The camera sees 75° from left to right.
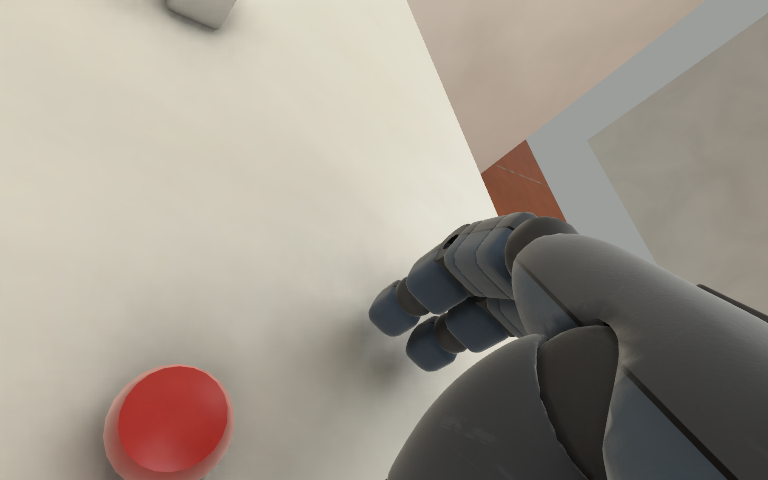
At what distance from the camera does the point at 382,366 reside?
185 millimetres

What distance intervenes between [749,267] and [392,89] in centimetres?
335.5

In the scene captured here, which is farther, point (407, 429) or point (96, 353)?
point (407, 429)

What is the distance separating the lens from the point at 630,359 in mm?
63

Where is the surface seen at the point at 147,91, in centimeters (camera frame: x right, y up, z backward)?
(-8.4, 5.3, -17.9)

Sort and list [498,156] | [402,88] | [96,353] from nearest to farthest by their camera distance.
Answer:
[96,353] → [402,88] → [498,156]

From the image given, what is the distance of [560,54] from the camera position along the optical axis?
130.0cm

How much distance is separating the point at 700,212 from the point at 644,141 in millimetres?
619

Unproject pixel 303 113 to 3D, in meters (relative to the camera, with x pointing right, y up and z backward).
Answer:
(-0.038, 0.059, -0.234)

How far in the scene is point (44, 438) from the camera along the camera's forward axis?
4.31 inches

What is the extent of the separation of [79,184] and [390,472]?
12.1 centimetres

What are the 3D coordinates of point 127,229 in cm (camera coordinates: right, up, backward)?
(-7.5, 0.3, -14.7)

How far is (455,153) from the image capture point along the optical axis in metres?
0.319

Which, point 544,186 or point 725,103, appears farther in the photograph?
point 725,103

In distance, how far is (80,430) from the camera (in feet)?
0.375

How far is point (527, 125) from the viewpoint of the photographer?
1539 mm

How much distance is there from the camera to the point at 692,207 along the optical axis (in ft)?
10.374

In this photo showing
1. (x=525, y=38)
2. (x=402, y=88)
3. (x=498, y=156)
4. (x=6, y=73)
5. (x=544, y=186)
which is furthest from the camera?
(x=544, y=186)

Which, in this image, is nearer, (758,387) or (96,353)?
(758,387)

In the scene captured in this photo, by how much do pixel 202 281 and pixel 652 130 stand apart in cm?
382.9

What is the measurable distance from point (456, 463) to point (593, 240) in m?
0.051

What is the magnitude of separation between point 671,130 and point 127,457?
3.837 m

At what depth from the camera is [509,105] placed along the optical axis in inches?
56.31
